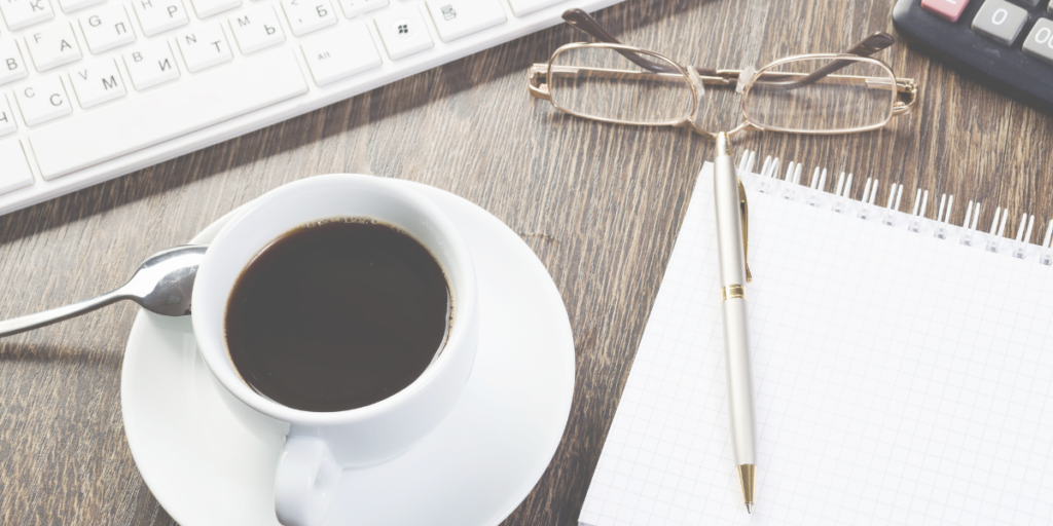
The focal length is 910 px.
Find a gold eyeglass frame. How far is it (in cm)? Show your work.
Position in the image: (719, 80)
Edge pixels: (527, 80), (915, 96)
Size in pixels = sqrt((915 - 527)^2 + (96 - 80)^2) = 388 px
Actual size: about 14.1 cm
Depth = focal length * actual size / size in pixels = 910 * 14.1 / 388 = 33.1 cm
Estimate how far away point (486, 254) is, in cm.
29.0
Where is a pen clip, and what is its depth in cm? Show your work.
Position in the image: (745, 227)
Edge pixels: (740, 178), (749, 280)
Size in pixels = sqrt((749 - 740)^2 + (280 - 178)^2) = 102 px
Actual size: about 3.5 cm
Depth = focal length * actual size / size in pixels = 910 * 3.5 / 102 = 31.2 cm
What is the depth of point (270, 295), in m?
0.273
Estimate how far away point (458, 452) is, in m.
0.273
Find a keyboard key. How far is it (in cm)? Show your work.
Position in the image: (167, 113)
Edge pixels: (38, 157), (299, 69)
Size in pixels = sqrt((299 - 38)^2 + (157 - 69)^2) = 275 px
Actual size: about 9.4 cm
Depth = focal length * actual size / size in pixels = 910 * 9.4 / 275 = 31.1 cm
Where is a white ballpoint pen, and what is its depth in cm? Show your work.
Position in the image: (735, 311)
Edge pixels: (722, 132), (748, 511)
Size in pixels = sqrt((748 - 722)^2 + (511 - 132)^2) = 380 px
Actual size: about 12.3 cm
Depth = focal length * actual size / size in pixels = 910 * 12.3 / 380 = 29.5 cm
